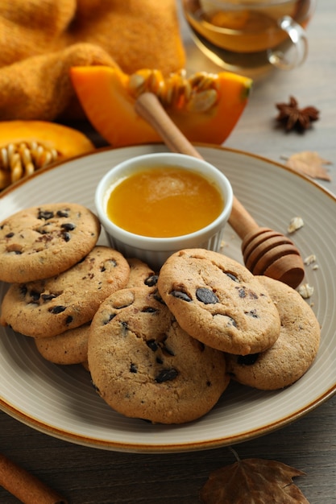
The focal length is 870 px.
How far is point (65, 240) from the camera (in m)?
0.426
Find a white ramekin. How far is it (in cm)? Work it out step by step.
Position in the image: (163, 244)
Edges: (100, 220), (232, 199)
Span in the image = sqrt((232 - 100)**2 + (220 - 199)**2) = 134 px
True span ~ 6.9 cm
Distance from the camera = focal length * true span / span in the image = 870 * 6.9 / 134 = 44.8 cm
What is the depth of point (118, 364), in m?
0.381
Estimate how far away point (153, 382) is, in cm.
37.8
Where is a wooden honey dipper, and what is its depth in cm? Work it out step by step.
Position in the image: (253, 236)
Edges: (140, 96), (296, 286)
Span in the image = sqrt((296 - 140)**2 + (286 - 96)**2) = 246 px
True span ~ 12.6 cm
Distance from the camera = focal length * true span / span in the image = 870 * 12.6 / 246 = 44.6 cm
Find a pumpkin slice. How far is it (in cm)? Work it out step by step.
Position in the image: (176, 95)
Edges: (78, 98), (244, 106)
Span in the image = sqrt((244 - 78)**2 + (106 - 98)**2) = 166 px
True span ~ 10.2 cm
Distance from the camera = focal length * true span / span in the image = 870 * 10.2 / 166 = 53.5 cm
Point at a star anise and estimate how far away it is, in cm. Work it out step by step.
Position in the image: (296, 115)
Edges: (279, 112), (317, 119)
Span in the image = sqrt((317 - 279)**2 + (119 - 112)**2) = 39 px
True span ~ 2.6 cm
Distance from the camera = focal length * true span / span in the image = 870 * 2.6 / 39 = 58.0 cm
